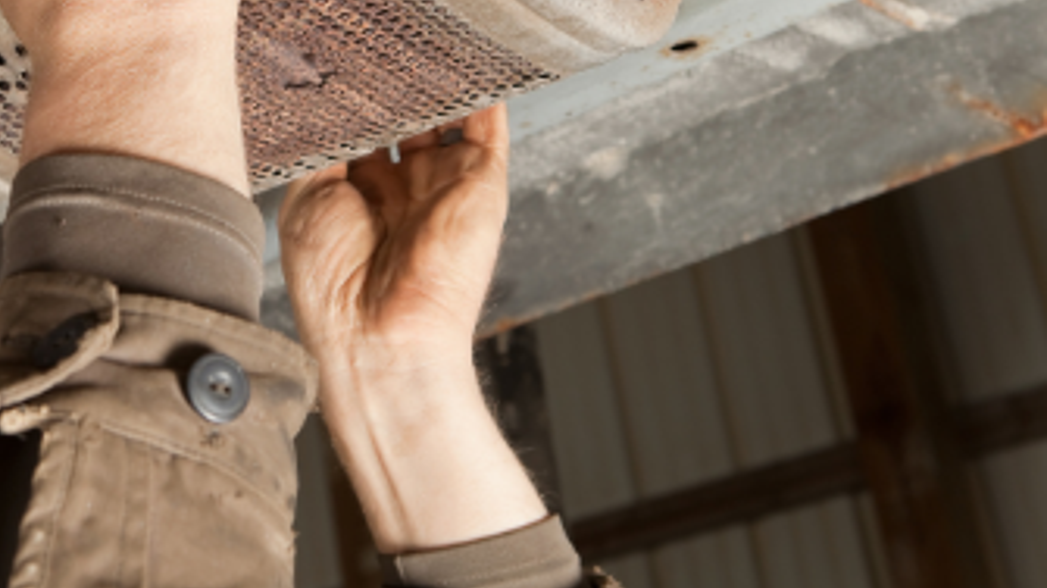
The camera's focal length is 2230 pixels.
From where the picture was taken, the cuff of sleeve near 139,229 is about 76.0cm away.
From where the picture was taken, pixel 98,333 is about 72.7cm away.
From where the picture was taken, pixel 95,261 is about 75.3cm away.
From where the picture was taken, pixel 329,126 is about 99.0cm away.
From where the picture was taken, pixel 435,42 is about 91.5cm away.
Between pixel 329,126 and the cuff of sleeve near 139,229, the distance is 24.1cm.
